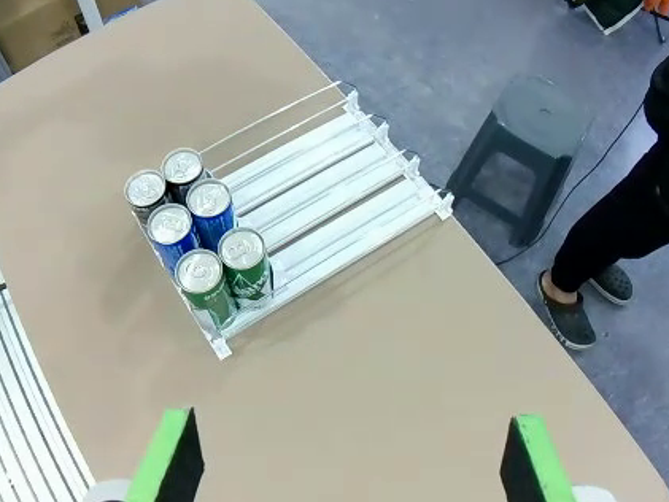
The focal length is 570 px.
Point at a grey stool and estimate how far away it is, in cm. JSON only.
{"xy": [536, 126], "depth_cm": 146.3}
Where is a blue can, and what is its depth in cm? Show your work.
Position in the image: (210, 205)
Opposite edges: (194, 221), (233, 207)
Size in the image = sqrt((233 - 194)^2 + (221 - 207)^2) = 41 px
True size: about 4.7 cm
Distance from the camera = focal length * true size / size in the image = 570 * 4.7 / 41 = 65.3 cm
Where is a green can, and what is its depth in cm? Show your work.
Position in the image: (201, 277)
Opposite edges: (186, 296), (226, 282)
Size in the image = sqrt((226 - 186)^2 + (296 - 282)^2) = 42 px
True size: about 4.6 cm
Distance from the camera = focal length * true size / size in the image = 570 * 4.6 / 42 = 62.4 cm
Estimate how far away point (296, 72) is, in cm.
90.3
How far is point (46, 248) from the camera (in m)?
0.76
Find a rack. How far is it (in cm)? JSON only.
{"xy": [331, 196], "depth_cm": 80.2}
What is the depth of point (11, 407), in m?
0.79
